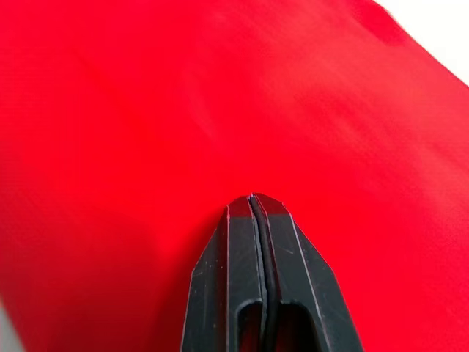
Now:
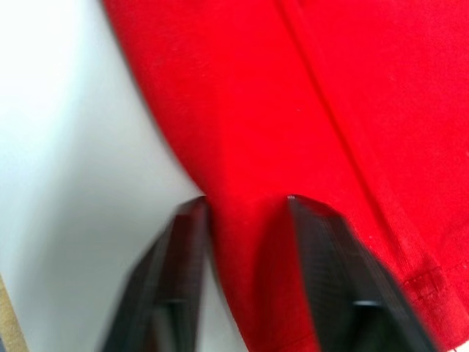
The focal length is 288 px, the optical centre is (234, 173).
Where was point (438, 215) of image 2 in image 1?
out of view
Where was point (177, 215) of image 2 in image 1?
on the gripper
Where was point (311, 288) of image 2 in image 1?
on the gripper
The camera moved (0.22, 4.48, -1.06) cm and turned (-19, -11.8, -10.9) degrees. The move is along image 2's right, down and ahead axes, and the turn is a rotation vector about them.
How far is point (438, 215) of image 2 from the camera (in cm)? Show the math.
Same point in image 1: out of view, so can't triangulate
Depth by eye ~ 10.8 cm
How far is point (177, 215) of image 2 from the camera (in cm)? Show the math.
Same point in image 1: it moves with the camera, so can't triangulate
Depth by eye ~ 7.8 cm
